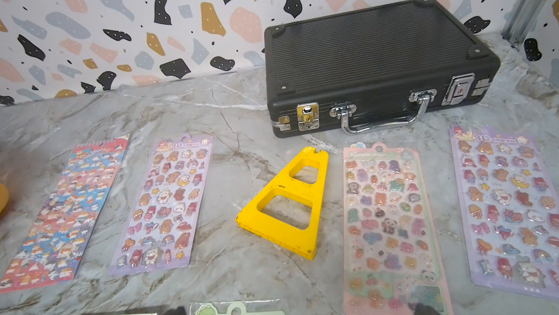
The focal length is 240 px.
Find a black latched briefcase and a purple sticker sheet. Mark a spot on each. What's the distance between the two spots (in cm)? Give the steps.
Black latched briefcase: at (363, 69), depth ≈ 31.6 cm
Purple sticker sheet: at (524, 254), depth ≈ 22.9 cm
Difference across the image ≈ 24.2 cm
Depth difference = 31.6 − 22.9 = 8.7 cm
Distance = √(difference across the image² + depth difference²) = √(24.2² + 8.7²) = 25.7 cm
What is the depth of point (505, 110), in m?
0.330
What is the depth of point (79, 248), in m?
0.289
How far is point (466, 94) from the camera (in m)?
0.312
